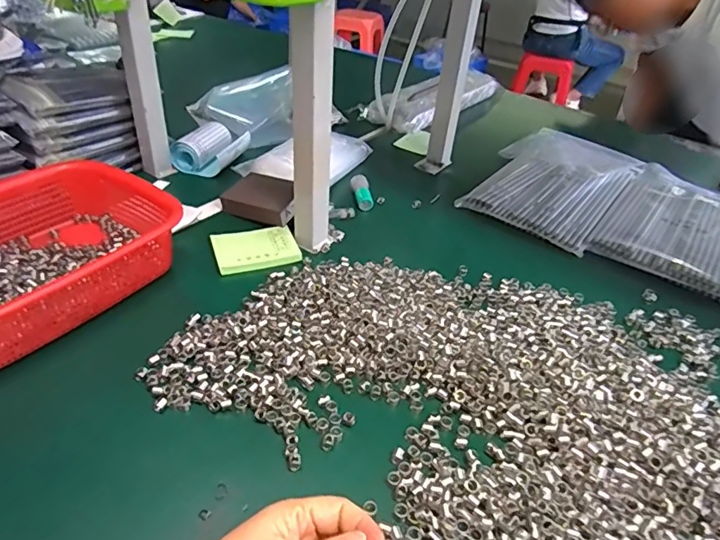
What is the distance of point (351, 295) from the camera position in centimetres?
54.1

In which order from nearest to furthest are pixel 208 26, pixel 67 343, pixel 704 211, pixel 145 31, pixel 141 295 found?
1. pixel 67 343
2. pixel 141 295
3. pixel 145 31
4. pixel 704 211
5. pixel 208 26

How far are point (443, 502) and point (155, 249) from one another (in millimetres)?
394

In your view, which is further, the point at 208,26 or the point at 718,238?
the point at 208,26

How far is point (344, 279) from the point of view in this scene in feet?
1.865

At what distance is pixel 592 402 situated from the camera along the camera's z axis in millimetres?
440

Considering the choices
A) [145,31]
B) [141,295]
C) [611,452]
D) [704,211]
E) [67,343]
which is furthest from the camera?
[704,211]

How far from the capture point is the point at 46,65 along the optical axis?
760 millimetres

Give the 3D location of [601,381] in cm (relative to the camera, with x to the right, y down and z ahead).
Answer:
(21.7, 10.0, 46.2)

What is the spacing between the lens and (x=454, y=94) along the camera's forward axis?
0.803 meters

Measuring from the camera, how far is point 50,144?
0.665 meters

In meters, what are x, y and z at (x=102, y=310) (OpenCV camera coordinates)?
(-0.256, 0.040, 0.513)

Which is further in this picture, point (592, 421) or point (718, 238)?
point (718, 238)

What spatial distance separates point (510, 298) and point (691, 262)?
27.0 cm

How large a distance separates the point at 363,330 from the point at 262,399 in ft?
0.380

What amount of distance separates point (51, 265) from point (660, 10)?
137.0cm

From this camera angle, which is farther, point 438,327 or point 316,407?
point 438,327

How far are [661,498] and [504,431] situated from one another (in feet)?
0.392

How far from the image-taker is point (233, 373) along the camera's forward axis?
46.0 cm

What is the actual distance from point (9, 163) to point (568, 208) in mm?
749

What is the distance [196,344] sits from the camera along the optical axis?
1.588 feet

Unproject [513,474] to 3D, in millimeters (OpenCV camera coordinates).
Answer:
(117, 155, 392)

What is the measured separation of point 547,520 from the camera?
36.5 cm
